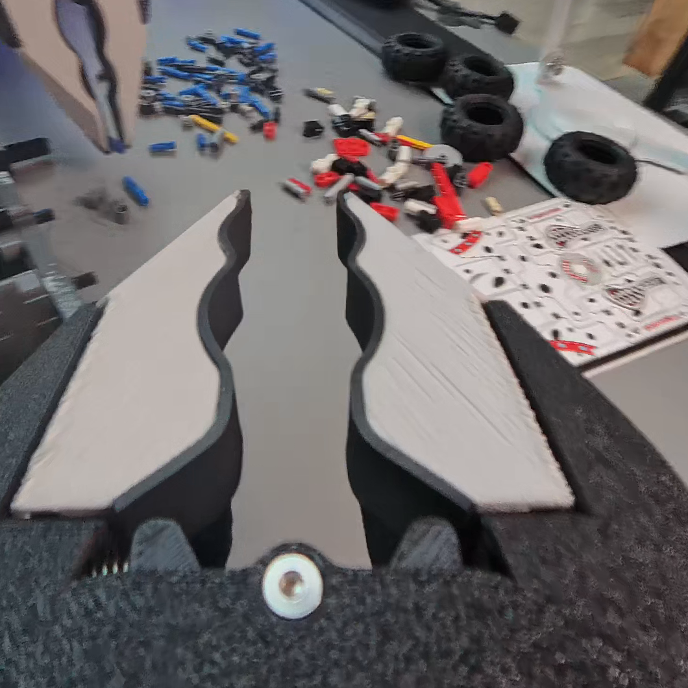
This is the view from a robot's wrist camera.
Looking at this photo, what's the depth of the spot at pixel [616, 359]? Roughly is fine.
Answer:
10 in
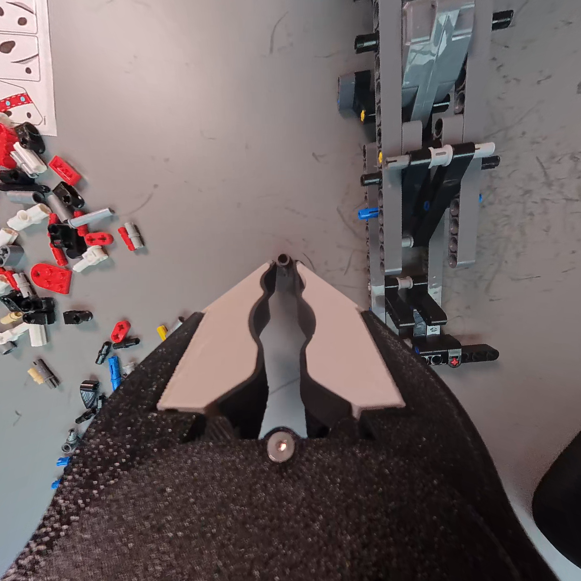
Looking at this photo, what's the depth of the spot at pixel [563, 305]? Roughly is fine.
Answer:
6 in
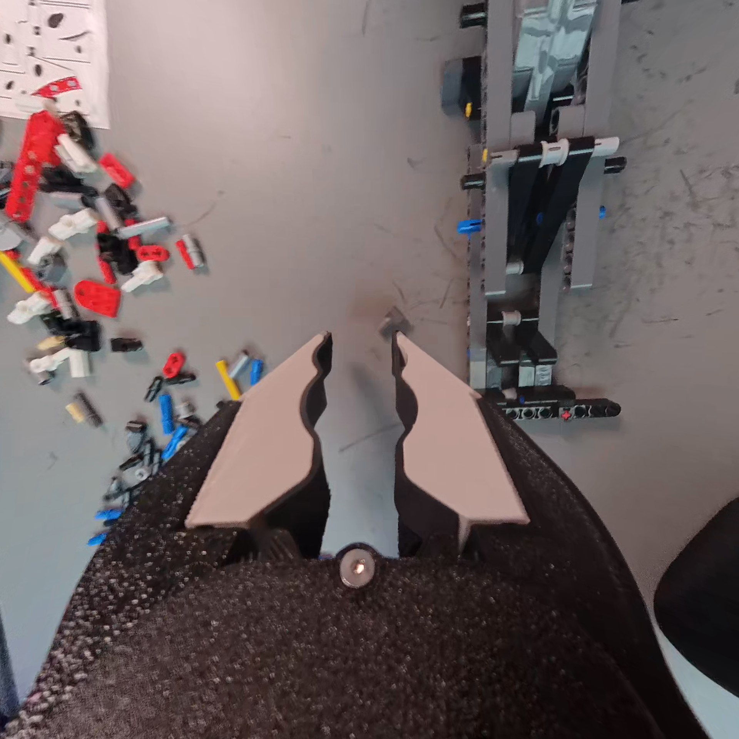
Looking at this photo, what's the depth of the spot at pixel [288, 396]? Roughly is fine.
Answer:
4 in
